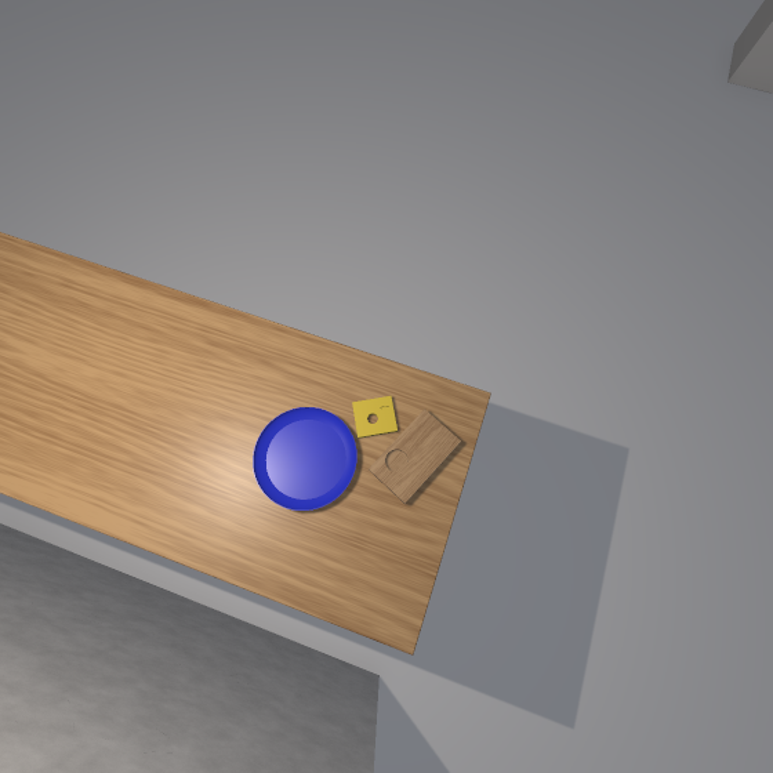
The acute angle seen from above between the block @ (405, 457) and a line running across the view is 47 deg.
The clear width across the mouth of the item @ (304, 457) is 8.0 inches.
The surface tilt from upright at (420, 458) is 90 deg.
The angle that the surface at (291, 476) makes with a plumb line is 90 deg.
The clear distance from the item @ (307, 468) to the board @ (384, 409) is 0.4 inches.
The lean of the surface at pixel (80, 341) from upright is 90 deg.
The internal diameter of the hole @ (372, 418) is 0.9 inches.
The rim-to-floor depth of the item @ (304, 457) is 0.6 inches.
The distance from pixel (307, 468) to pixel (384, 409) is 7.7 inches.
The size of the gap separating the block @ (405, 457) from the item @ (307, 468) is 1.0 inches.
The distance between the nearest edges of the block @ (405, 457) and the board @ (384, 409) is 0.4 inches.
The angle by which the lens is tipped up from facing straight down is 18 deg.
